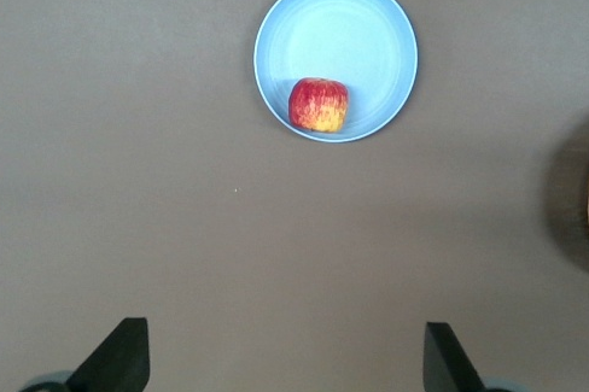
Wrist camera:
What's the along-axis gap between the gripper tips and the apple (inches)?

15.1

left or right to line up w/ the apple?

right

